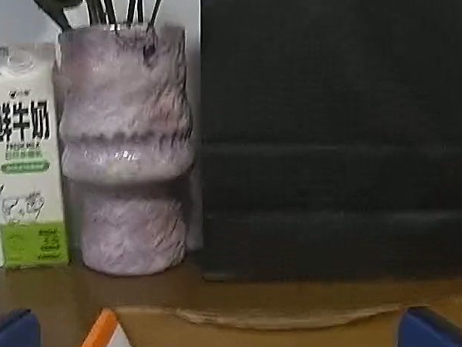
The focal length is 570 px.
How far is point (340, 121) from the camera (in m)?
0.492
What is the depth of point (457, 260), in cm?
49.1
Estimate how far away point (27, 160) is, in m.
0.546
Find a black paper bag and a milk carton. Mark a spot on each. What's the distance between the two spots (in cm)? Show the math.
Black paper bag: at (335, 44), depth ≈ 48.2 cm
Milk carton: at (21, 105), depth ≈ 53.7 cm
Gap across the image ≈ 30.4 cm
Depth gap = 53.7 - 48.2 = 5.5 cm
Distance = √(gap across the image² + depth gap²) = √(30.4² + 5.5²) = 30.9 cm
